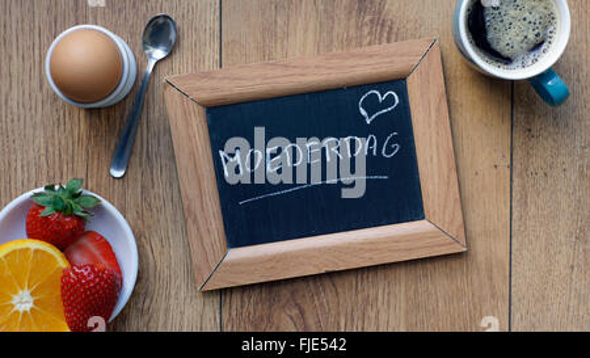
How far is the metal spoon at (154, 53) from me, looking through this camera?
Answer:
0.589 m from the camera.
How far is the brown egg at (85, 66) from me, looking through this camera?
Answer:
0.535 m from the camera.
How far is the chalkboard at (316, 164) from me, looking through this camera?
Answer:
0.590 m from the camera.
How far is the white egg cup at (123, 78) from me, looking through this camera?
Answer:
0.564 m from the camera.
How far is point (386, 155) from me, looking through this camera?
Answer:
0.590 m from the camera.
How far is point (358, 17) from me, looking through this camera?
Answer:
0.594 m from the camera.
